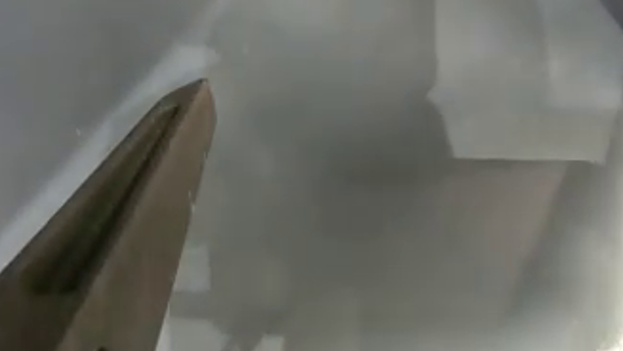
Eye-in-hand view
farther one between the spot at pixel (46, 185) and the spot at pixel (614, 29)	The spot at pixel (46, 185).
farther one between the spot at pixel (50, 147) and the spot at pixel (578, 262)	The spot at pixel (50, 147).
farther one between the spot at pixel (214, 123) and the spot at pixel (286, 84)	The spot at pixel (286, 84).
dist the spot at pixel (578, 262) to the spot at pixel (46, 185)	5.5 inches.
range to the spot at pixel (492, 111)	6.0 inches.
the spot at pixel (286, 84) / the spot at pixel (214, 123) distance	1.5 inches.
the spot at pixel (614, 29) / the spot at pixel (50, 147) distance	6.0 inches.
